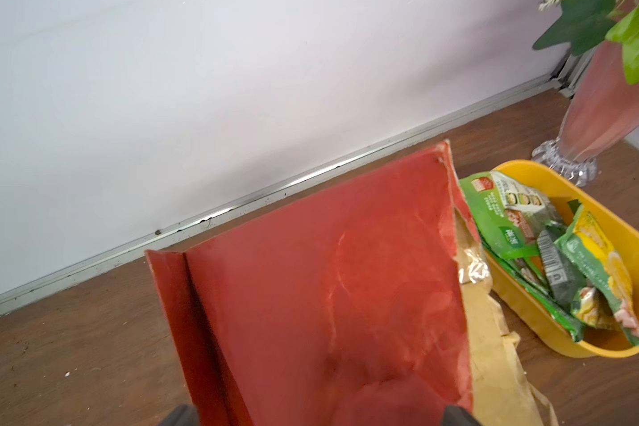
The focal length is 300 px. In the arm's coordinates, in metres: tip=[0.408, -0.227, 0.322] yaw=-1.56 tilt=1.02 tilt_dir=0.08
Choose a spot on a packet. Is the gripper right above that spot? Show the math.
Packet: at (583, 244)
Where the gripper would land: (346, 420)
Error right in the image ≈ 0.287 m
Error up in the image ≈ 0.160 m
Image right, in the arm's axes = (cos(yaw), sin(yaw)) = (cos(-1.56), sin(-1.56)) = (0.011, -1.000)
Image up, in the arm's axes = (-sin(yaw), cos(yaw)) = (1.000, 0.011)
Move = error right × image right + error up × image up = 0.287 × (0.011, -1.000) + 0.160 × (1.000, 0.011) = (0.163, -0.285) m
New position = tip + move = (0.408, -0.227) + (0.163, -0.285) = (0.571, -0.512) m
Distance to move = √(0.163² + (-0.285)²) = 0.328 m
Lined up (within 0.02 m)? 0.328 ≥ 0.02, so no
